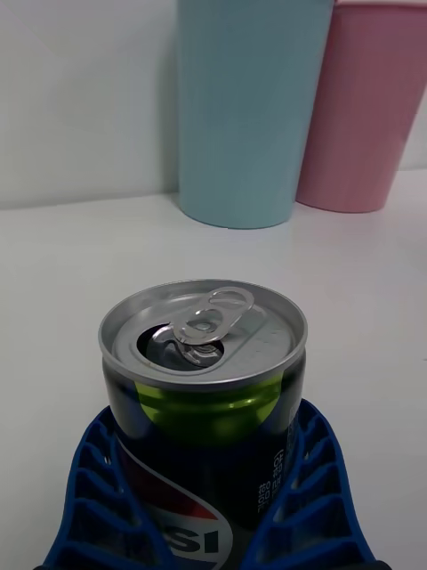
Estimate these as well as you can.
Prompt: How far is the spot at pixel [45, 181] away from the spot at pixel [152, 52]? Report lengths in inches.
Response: ~8.0 in

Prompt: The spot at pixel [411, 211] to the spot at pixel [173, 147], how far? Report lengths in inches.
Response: Roughly 13.5 in.

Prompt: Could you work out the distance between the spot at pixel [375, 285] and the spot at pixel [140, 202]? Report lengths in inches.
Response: About 12.2 in apart.

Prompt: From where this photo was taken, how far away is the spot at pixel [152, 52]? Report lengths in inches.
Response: Its depth is about 16.2 in.

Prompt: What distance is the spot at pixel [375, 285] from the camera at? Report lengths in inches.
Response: About 12.3 in.

